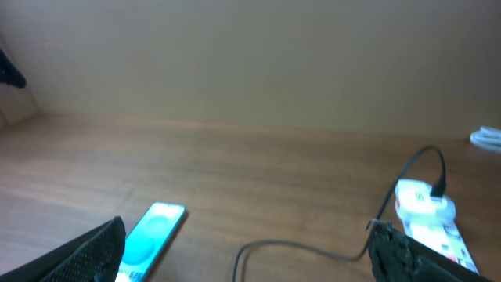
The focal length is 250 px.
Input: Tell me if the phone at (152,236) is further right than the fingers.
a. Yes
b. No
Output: b.
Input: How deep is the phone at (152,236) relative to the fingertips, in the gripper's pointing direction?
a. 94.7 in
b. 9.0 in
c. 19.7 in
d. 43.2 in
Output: b.
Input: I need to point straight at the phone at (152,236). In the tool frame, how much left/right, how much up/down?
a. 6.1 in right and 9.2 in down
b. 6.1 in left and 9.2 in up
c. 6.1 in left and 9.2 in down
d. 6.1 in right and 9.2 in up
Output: c.
